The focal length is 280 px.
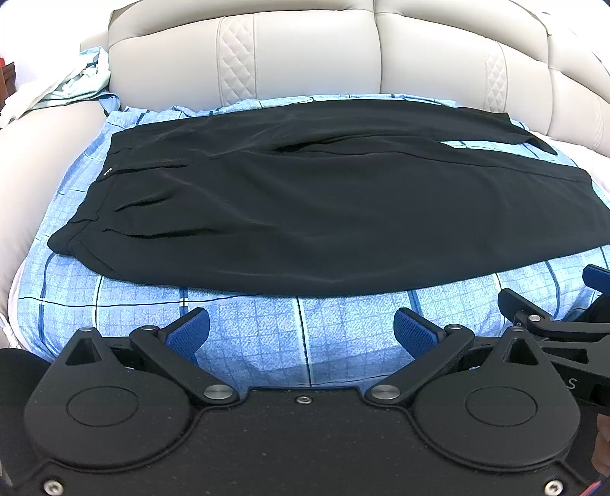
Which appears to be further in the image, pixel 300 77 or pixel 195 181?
pixel 300 77

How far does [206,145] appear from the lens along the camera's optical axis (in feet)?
1.360

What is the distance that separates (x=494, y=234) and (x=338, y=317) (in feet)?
0.741

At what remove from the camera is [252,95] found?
0.591 meters

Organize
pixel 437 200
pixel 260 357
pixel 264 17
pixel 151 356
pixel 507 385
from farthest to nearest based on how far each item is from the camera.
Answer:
pixel 264 17, pixel 437 200, pixel 260 357, pixel 151 356, pixel 507 385

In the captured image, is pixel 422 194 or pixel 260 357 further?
pixel 422 194

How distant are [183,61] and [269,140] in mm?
393

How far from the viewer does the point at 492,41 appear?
0.536m

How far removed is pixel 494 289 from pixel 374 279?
14.6 cm

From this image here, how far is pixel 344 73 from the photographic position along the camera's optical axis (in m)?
0.590

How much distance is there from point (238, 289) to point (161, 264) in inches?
3.62

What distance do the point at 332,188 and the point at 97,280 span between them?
305mm

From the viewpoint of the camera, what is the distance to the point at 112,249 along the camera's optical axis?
0.281 metres

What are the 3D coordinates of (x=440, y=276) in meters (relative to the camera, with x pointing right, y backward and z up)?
(0.143, -0.272, -0.036)

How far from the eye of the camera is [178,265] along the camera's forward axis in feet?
0.900

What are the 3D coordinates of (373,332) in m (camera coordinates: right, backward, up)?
(0.065, -0.247, -0.084)

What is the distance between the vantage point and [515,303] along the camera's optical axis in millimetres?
145

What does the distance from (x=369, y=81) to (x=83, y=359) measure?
2.410 ft

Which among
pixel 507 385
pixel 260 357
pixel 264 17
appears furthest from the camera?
pixel 264 17

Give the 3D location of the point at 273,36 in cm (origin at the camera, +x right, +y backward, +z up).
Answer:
(-7.1, -52.9, 47.4)

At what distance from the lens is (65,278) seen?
0.857 feet

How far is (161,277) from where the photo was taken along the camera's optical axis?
267mm

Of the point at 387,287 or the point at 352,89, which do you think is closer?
the point at 387,287
